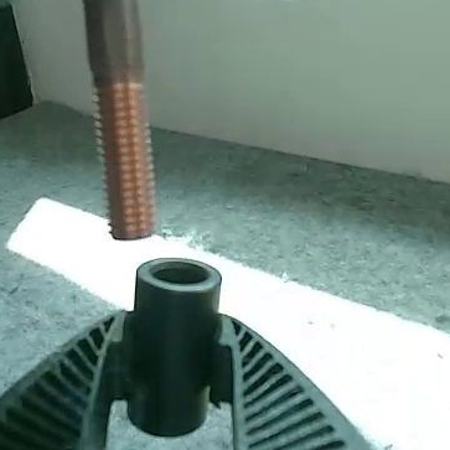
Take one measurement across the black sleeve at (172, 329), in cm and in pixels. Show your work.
True span ≈ 3.8 cm
Opposite edges: (167, 258), (180, 435)
Span in pixels = √((180 − 167)² + (435 − 258)²) = 177 px
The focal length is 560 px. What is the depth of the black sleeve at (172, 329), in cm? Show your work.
Distance from the camera = focal length × true span / span in pixels = 560 × 3.8 / 177 = 12.0 cm
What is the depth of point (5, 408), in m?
0.09
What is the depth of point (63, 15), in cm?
66.8
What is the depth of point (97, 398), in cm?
10.0
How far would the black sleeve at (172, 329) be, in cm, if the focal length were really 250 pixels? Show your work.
Distance from the camera = focal length × true span / span in pixels = 250 × 3.8 / 177 = 5.4 cm
